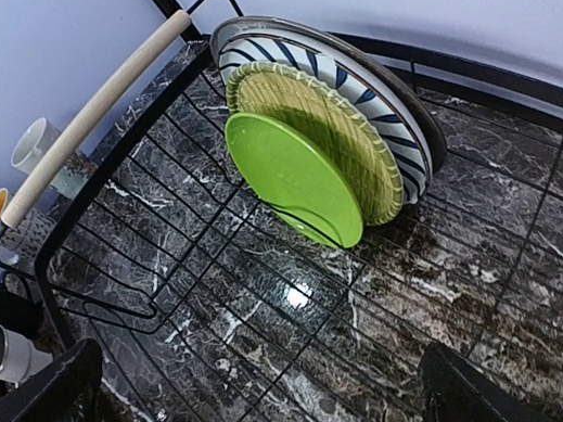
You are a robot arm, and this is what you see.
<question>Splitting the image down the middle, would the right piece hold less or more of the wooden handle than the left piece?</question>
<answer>less</answer>
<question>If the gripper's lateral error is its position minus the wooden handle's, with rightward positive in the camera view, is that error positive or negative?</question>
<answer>positive</answer>
